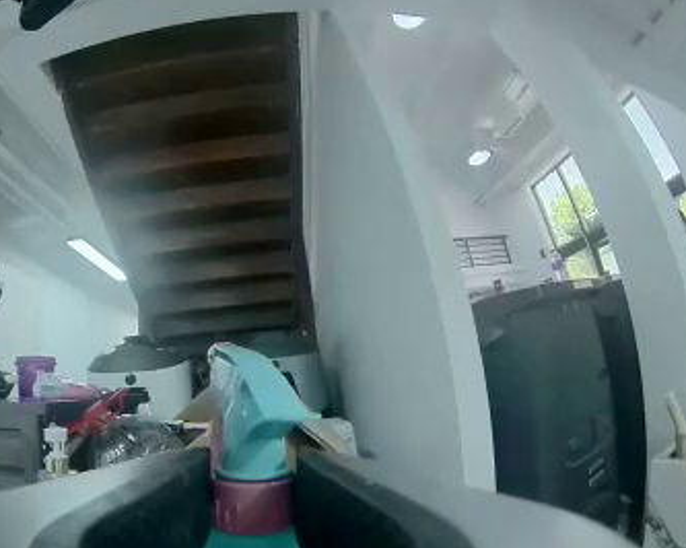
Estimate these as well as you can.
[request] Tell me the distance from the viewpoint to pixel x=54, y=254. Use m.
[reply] 2.19 meters
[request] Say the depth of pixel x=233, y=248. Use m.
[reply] 2.01 meters
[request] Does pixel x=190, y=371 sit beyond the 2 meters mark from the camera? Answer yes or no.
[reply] No
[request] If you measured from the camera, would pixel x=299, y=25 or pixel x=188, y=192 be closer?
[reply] Pixel x=299, y=25
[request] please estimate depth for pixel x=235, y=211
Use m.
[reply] 1.84 meters
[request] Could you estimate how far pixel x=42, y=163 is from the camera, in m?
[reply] 1.45 meters
